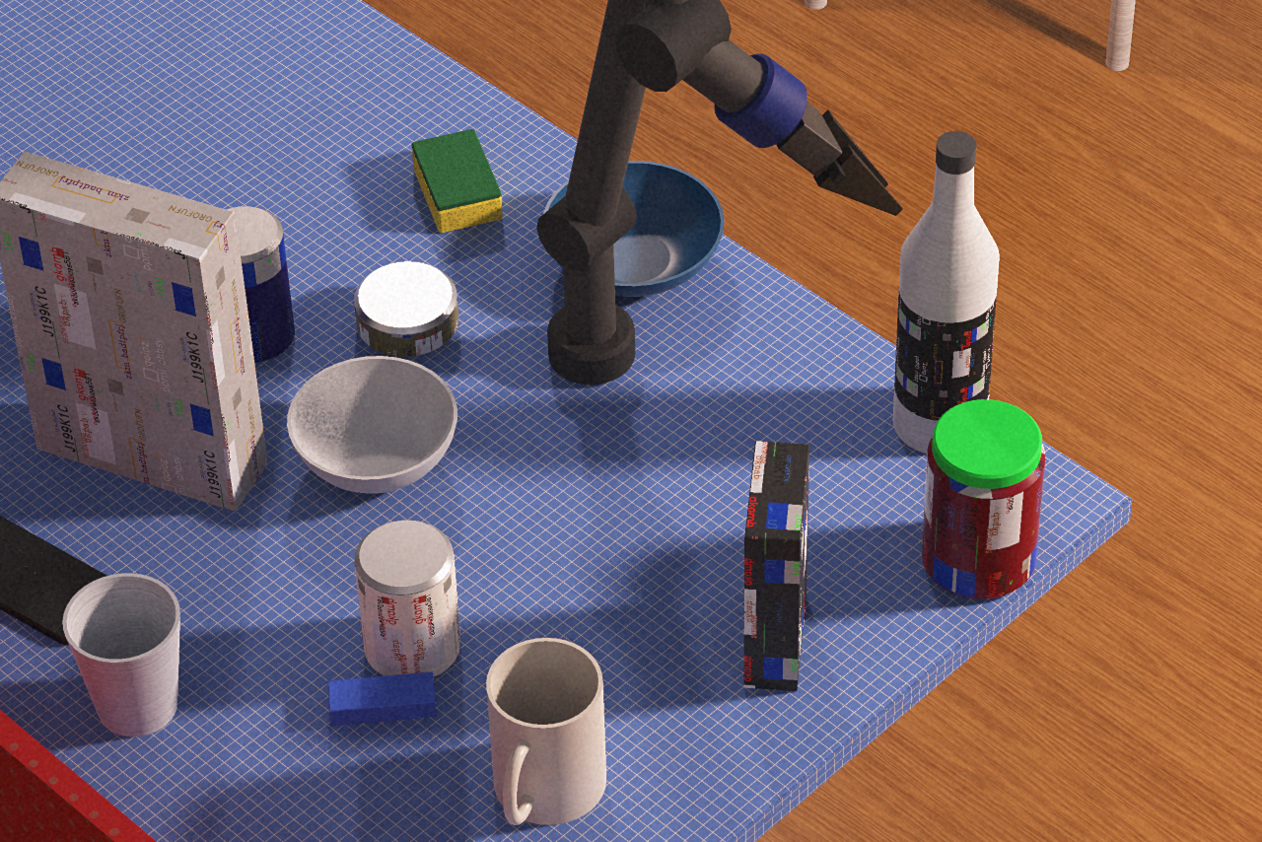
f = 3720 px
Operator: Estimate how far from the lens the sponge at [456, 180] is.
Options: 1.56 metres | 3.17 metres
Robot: 3.17 metres
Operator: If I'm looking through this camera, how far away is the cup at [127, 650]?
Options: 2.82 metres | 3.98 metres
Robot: 2.82 metres
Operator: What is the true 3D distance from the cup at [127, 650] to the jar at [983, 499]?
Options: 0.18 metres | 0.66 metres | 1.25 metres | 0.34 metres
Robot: 0.66 metres
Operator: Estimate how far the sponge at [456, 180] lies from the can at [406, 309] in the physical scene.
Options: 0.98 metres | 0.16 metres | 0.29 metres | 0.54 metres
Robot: 0.16 metres
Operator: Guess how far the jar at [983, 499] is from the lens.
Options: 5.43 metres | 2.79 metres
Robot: 2.79 metres
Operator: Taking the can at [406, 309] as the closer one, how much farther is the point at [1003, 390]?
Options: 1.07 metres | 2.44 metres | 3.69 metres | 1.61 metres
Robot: 1.07 metres
